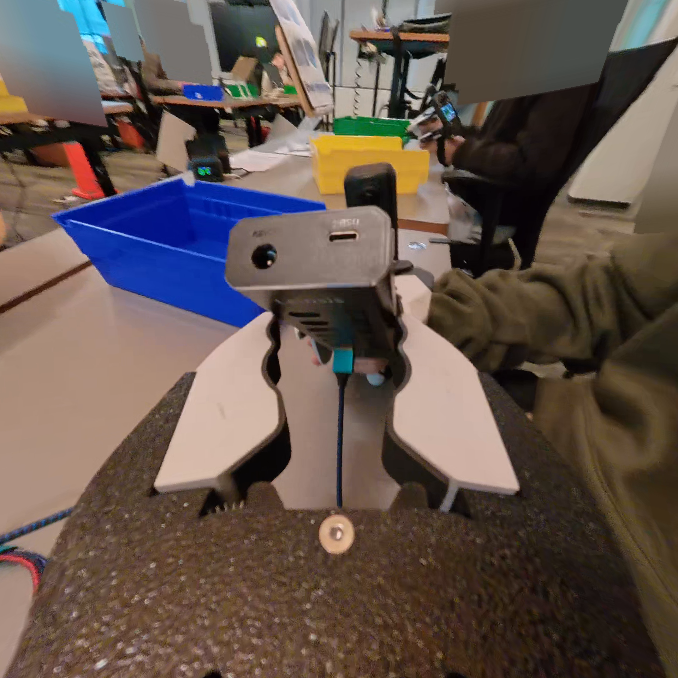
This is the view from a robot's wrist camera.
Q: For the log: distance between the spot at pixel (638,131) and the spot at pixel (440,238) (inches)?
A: 151.5 inches.
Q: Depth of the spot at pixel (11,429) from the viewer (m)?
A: 0.253 meters.
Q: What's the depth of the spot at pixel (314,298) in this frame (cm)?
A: 9.2 centimeters.
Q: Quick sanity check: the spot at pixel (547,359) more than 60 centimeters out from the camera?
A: No.
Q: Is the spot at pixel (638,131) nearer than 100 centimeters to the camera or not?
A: No.
